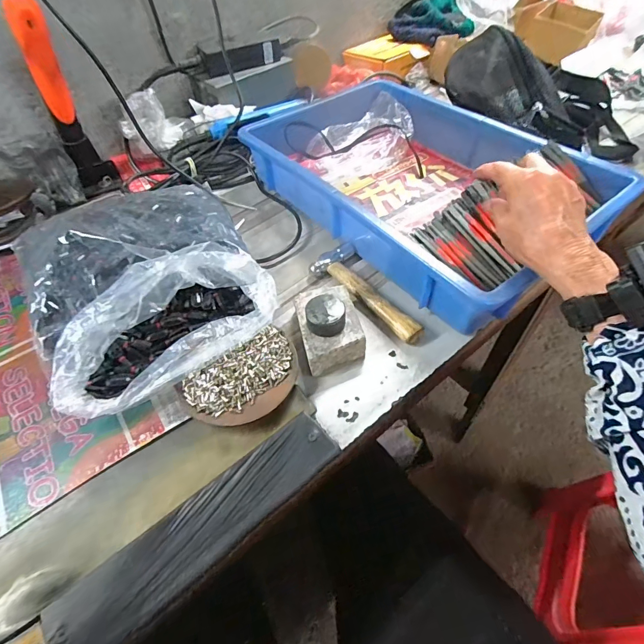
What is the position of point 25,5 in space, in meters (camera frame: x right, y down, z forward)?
(-0.330, -0.353, 0.405)

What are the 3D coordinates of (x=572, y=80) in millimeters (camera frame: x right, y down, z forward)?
(431, -417, 664)

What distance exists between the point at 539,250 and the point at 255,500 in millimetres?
299

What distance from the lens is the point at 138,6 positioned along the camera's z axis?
547 mm

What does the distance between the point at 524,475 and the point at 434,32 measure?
102.5 cm

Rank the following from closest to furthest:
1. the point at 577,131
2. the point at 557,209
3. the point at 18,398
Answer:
the point at 557,209 → the point at 18,398 → the point at 577,131

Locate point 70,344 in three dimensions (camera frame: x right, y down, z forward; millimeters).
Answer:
(-225, 20, 343)

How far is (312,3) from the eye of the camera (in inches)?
27.43

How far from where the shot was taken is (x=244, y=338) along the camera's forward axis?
38.2cm

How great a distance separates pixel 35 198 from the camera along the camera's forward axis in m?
0.565

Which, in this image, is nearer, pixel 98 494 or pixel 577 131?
pixel 98 494

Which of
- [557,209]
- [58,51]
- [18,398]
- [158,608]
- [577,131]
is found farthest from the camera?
[577,131]

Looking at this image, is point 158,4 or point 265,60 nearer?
point 158,4

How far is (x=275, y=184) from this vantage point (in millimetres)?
559

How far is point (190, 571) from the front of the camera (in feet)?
0.916

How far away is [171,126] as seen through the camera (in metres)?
0.621

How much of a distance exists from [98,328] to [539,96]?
70.5 centimetres

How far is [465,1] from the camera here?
2.897 feet

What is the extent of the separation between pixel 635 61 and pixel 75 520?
4.188 feet

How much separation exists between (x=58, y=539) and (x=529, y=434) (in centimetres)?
102.5

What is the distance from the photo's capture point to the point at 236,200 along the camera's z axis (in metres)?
0.566

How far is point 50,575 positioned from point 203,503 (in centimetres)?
11.2
